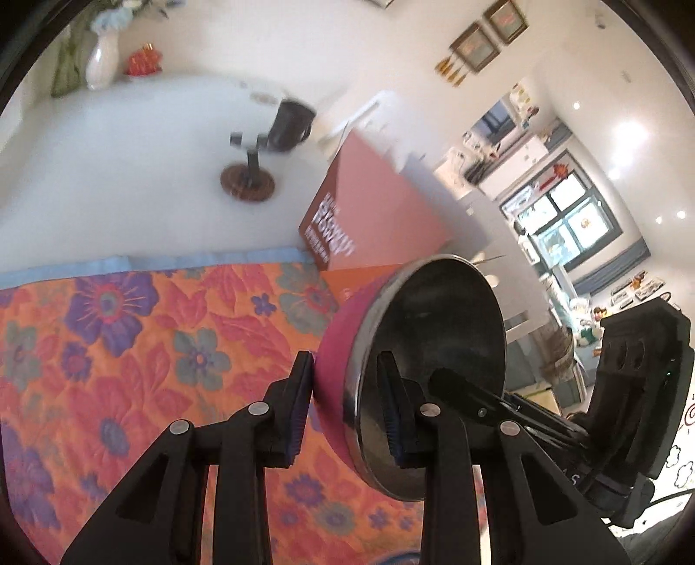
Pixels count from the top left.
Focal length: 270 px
- The spot at pixel <398, 335> from the spot at pixel <145, 214>, distance?
1. 33.0 centimeters 2. 8.7 centimeters 3. 64.3 centimeters 4. 17.0 centimeters
- 1. 33.0 centimeters
- How far from the camera would you say the spot at pixel <529, 315> is?
1. 24.7 centimeters 2. 12.3 centimeters 3. 49.9 centimeters
- 3. 49.9 centimeters
- Depth of the spot at pixel <145, 214> from the viewer?
1. 5.7 centimeters 2. 12.2 centimeters 3. 56.0 centimeters 4. 26.2 centimeters
- 4. 26.2 centimeters
- Compare the depth of the spot at pixel <367, 100> and the spot at pixel <532, 113>; which is closer to the camera?
1. the spot at pixel <367, 100> 2. the spot at pixel <532, 113>
- 1. the spot at pixel <367, 100>
- hey which is further back, the spot at pixel <398, 335> or the spot at pixel <546, 390>
1. the spot at pixel <398, 335> 2. the spot at pixel <546, 390>
- 2. the spot at pixel <546, 390>
- Is the spot at pixel <271, 416> less than 16 centimeters away from where the picture was taken?
1. Yes 2. No
- 1. Yes
